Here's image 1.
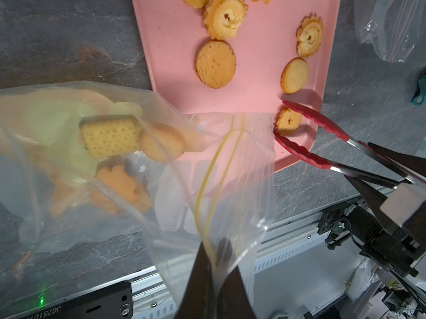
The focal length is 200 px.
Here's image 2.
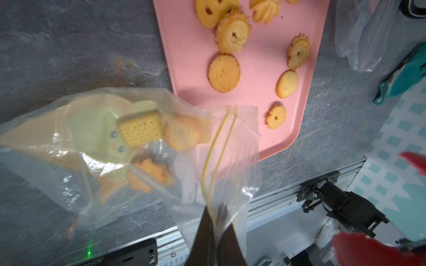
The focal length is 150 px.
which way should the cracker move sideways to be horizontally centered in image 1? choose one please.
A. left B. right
B
